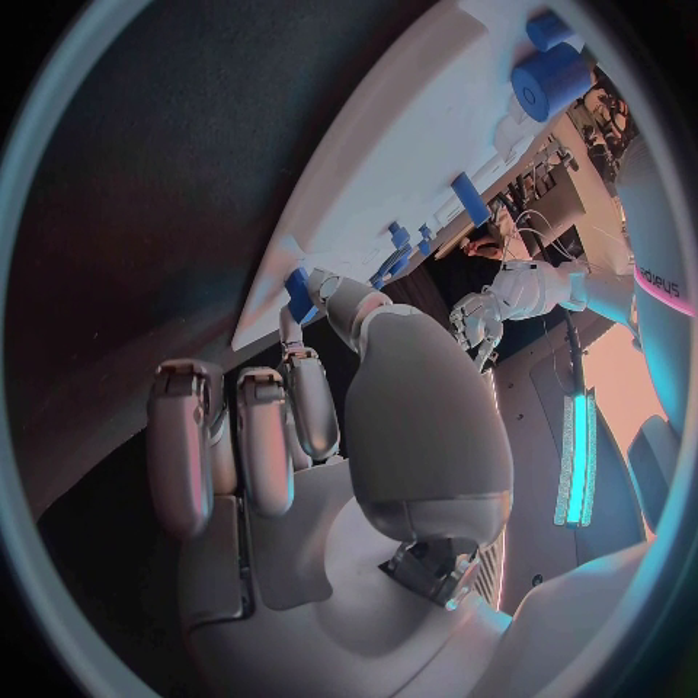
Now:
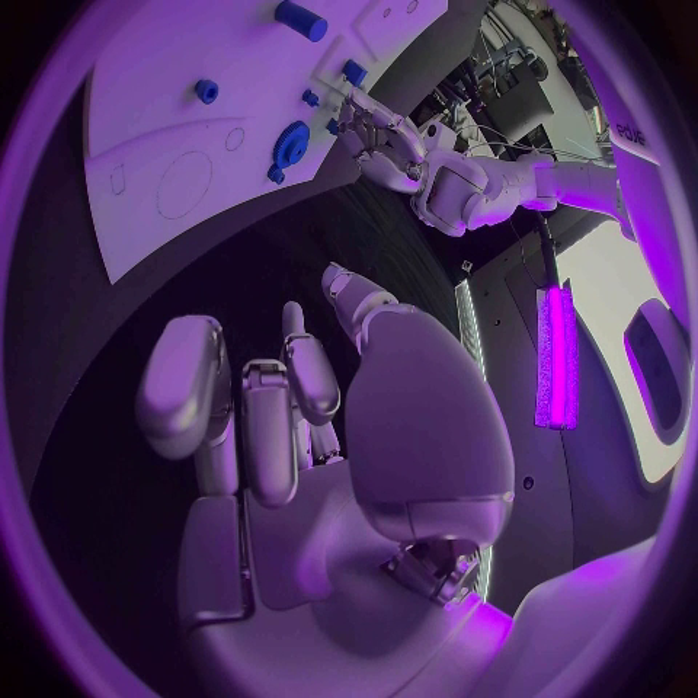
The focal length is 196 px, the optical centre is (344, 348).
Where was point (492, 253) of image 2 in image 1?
[518, 346]
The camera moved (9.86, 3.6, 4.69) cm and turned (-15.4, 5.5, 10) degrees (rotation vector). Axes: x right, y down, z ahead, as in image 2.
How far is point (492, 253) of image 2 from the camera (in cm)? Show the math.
Same point in image 1: (518, 346)
Lens distortion: too large to triangulate
Depth by eye ≈ 209.6 cm
